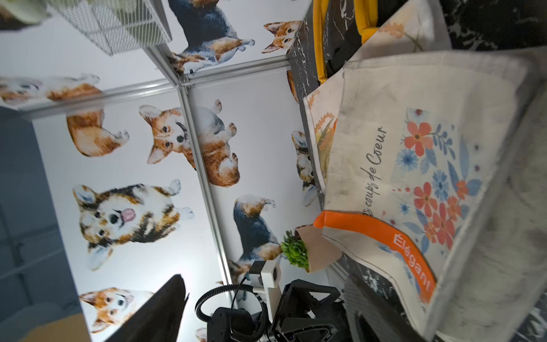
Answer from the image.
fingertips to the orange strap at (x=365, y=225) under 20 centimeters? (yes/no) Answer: no
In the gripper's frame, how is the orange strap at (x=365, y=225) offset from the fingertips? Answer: 17.0 centimeters right, 13.4 centimeters down, 19.7 centimeters forward
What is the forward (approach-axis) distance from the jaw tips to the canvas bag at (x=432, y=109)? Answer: 13.9 centimeters
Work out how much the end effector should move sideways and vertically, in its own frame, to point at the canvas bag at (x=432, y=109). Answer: 16.8 centimeters right, 5.5 centimeters up
